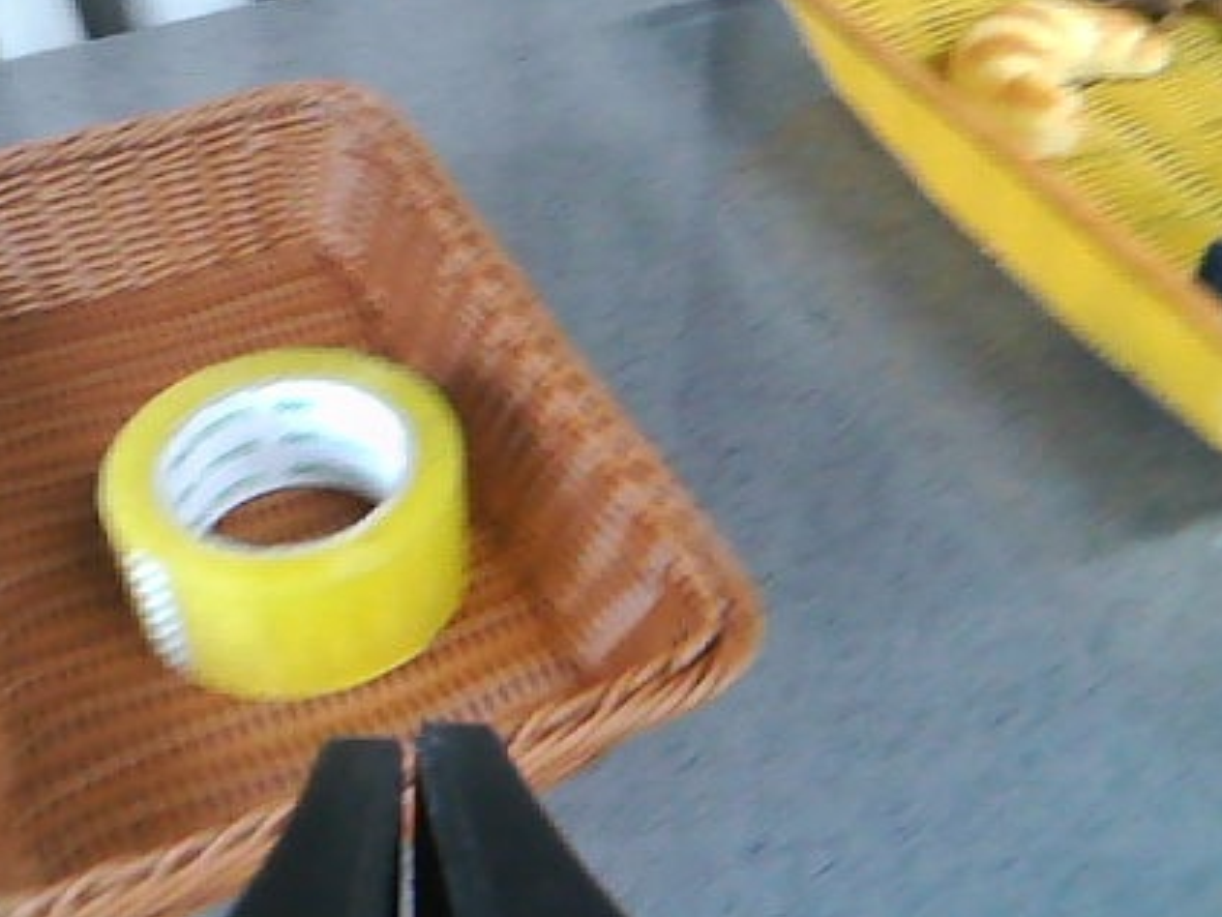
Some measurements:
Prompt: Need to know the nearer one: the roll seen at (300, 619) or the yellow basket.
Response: The closer one is the roll.

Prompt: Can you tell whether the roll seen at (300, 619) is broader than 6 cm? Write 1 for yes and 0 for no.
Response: 1

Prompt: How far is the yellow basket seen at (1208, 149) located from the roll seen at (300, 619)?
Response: About 44.4 cm.

